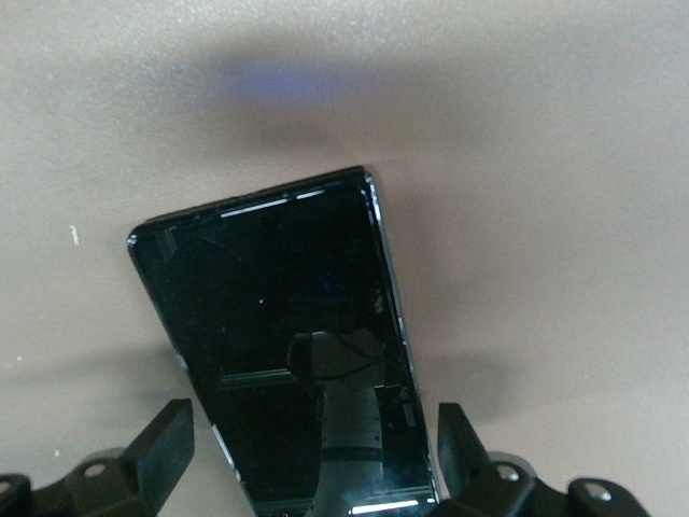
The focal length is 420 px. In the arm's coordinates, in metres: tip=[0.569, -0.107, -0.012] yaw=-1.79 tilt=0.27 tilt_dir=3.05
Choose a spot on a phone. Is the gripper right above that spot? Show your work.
Phone: at (269, 282)
Going straight down, the gripper lands at: (319, 411)
Error right in the image ≈ -0.012 m
Error up in the image ≈ 0.065 m
Image right, in the arm's axes = (cos(yaw), sin(yaw)) = (cos(-1.79), sin(-1.79)) = (-0.217, -0.976)
Image up, in the arm's axes = (-sin(yaw), cos(yaw)) = (0.976, -0.217)
Move = error right * image right + error up * image up = -0.012 * (-0.217, -0.976) + 0.065 * (0.976, -0.217) = (0.066, -0.002) m
Target = tip + move = (0.569, -0.107) + (0.066, -0.002) = (0.635, -0.109) m
Distance to move = sqrt(0.066^2 + (-0.002)^2) = 0.066 m
Lined up (within 0.02 m)? 0.066 >= 0.02, so no
